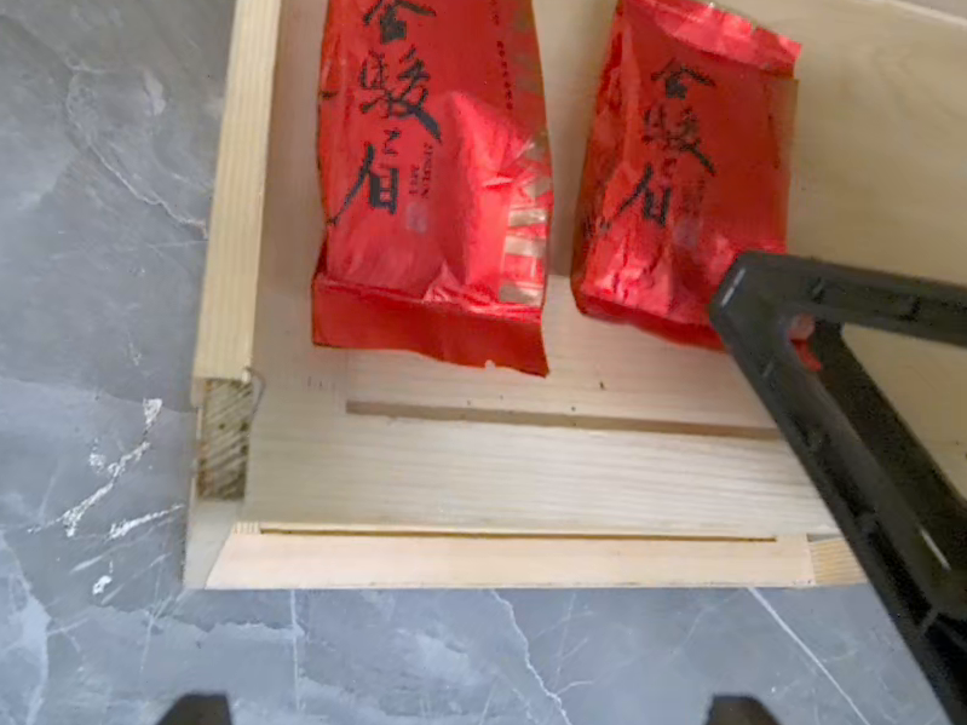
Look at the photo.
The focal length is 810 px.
### What's the red tea bag seen at (694, 104)'s width? I need it in inches. No need to be exact. Tell me briefly.
Roughly 2 inches.

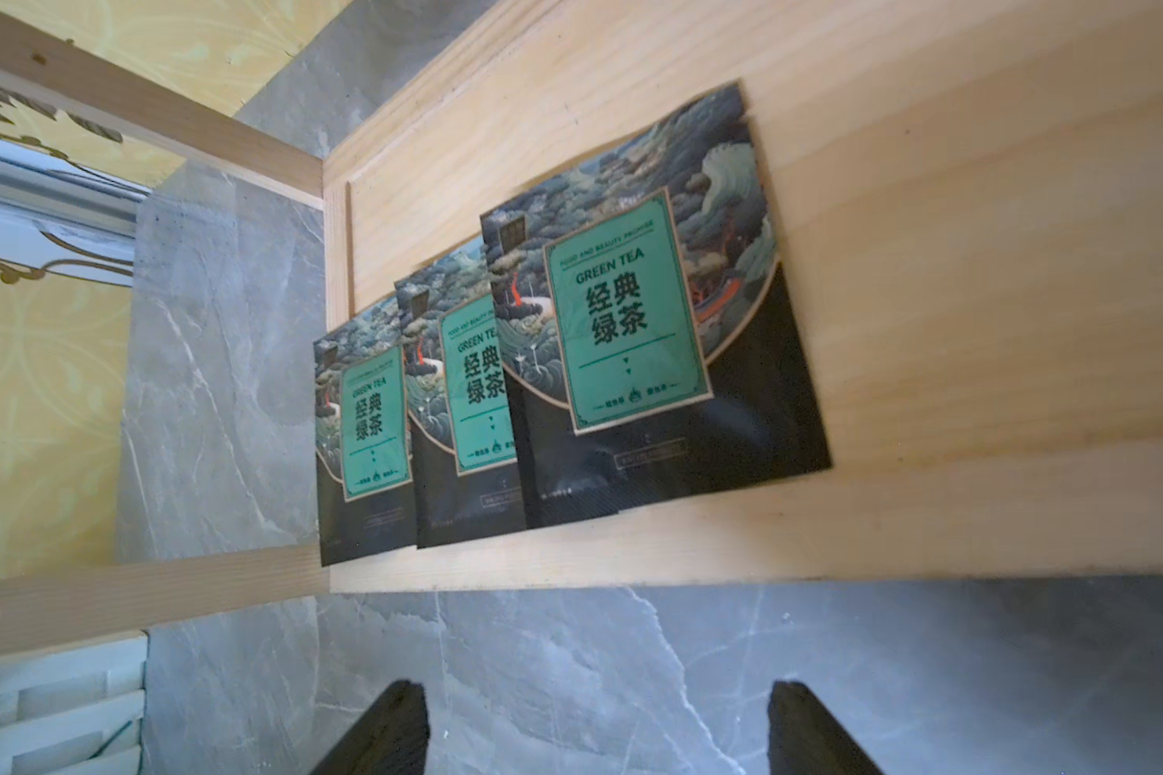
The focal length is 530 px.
### What's the edge-on tea bag seen at (662, 400)'s width? I need it in inches. No need to be exact. Tell me briefly.
Roughly 3 inches.

